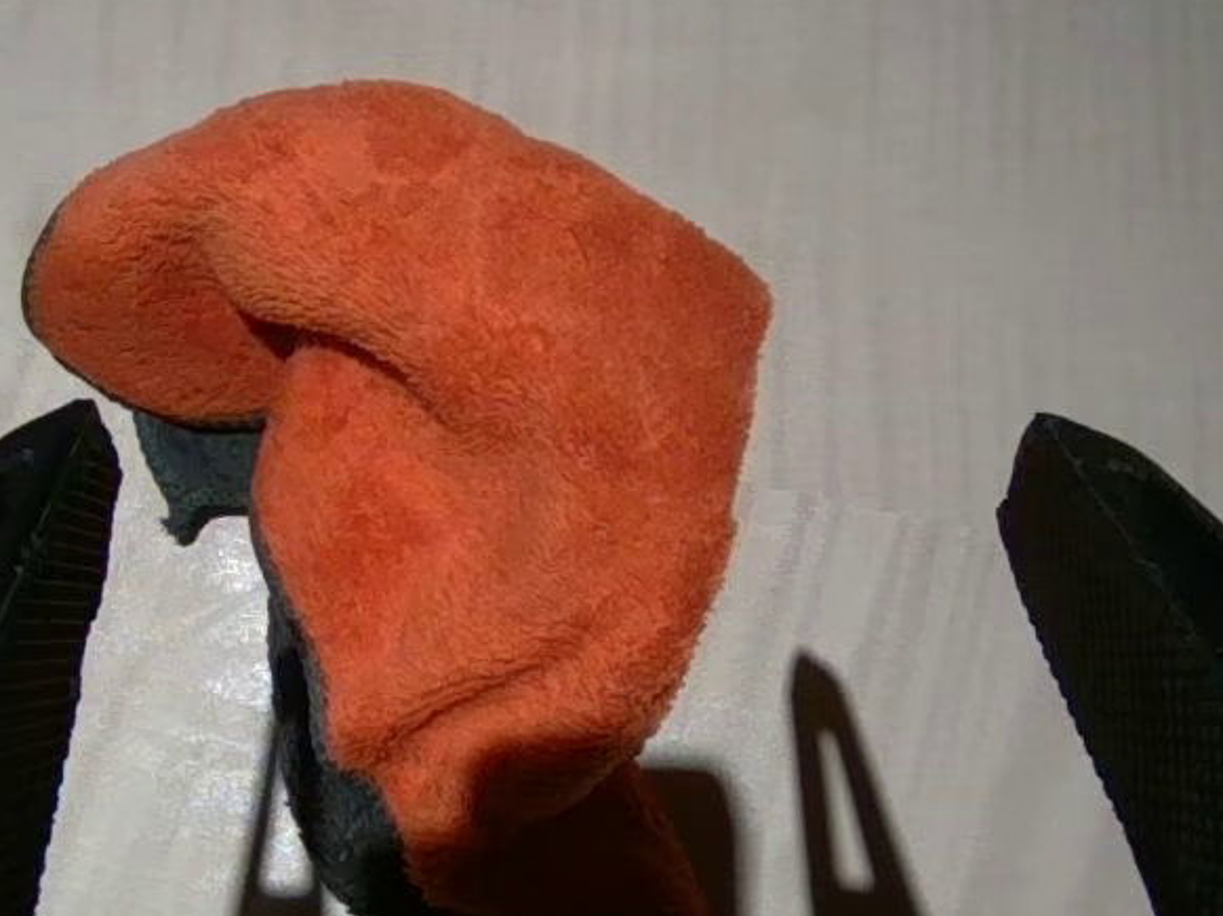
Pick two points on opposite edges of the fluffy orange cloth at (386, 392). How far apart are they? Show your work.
Real span ≈ 15.0 cm
Endpoints: (335, 888), (418, 86)
Span in pixels = √((418 - 335)² + (888 - 86)²) = 806 px
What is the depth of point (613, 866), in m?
0.24
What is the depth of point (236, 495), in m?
0.28
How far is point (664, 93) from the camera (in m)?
0.29
